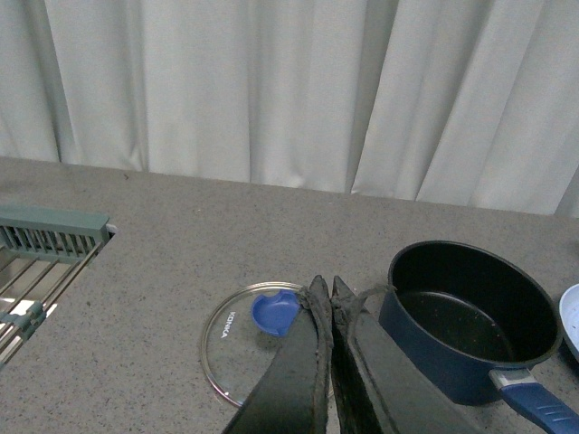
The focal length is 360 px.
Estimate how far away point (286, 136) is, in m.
0.65
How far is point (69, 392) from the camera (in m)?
0.35
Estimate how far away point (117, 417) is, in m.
0.33
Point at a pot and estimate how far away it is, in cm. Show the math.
Position in the image: (471, 320)
Edge pixels: (466, 404), (511, 264)
Size in pixels = sqrt((511 - 466)**2 + (404 - 264)**2) = 147 px
Physical size ~ 16.6 cm
Depth = focal length * physical size / size in pixels = 360 * 16.6 / 147 = 40.7 cm
